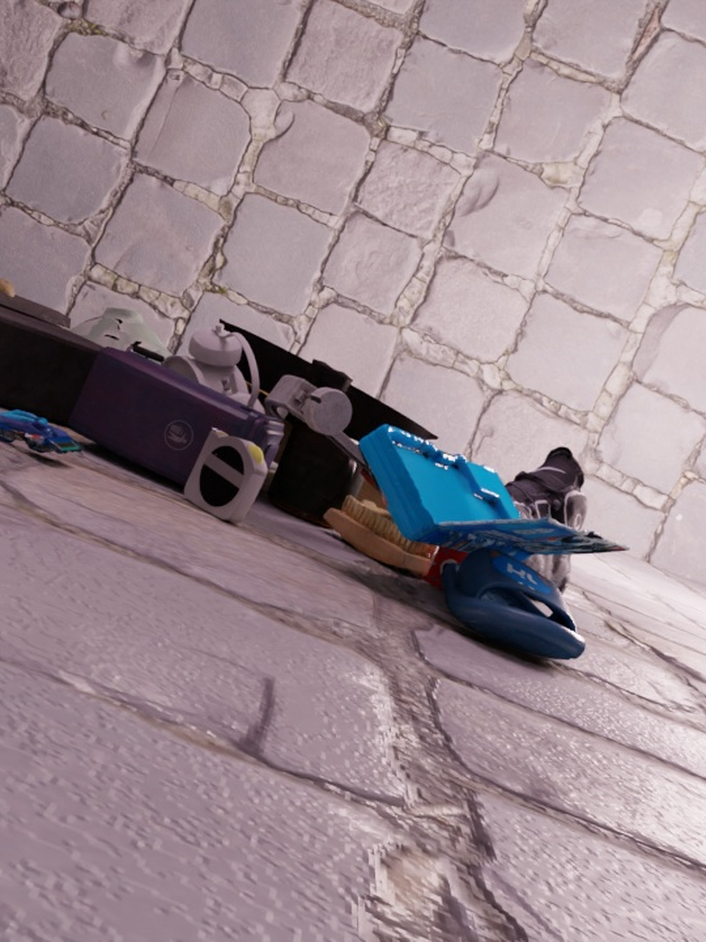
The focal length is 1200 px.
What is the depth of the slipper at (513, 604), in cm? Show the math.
Edges: (440, 583), (585, 641)
Real span across the view ≈ 11.9 cm
Apparent span = √((585 - 440)² + (641 - 583)²) = 156 px
Depth = focal length · real span / apparent span = 1200 · 11.9 / 156 = 91.5 cm
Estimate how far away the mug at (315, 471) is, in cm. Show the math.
Edges: (284, 438), (358, 484)
Real span across the view ≈ 8.3 cm
Apparent span = √((358 - 284)² + (484 - 438)²) = 87 px
Depth = focal length · real span / apparent span = 1200 · 8.3 / 87 = 114.5 cm
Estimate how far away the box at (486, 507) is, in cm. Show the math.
Edges: (371, 432), (622, 550)
Real span across the view ≈ 22.3 cm
Apparent span = √((622 - 371)² + (550 - 432)²) = 277 px
Depth = focal length · real span / apparent span = 1200 · 22.3 / 277 = 96.6 cm
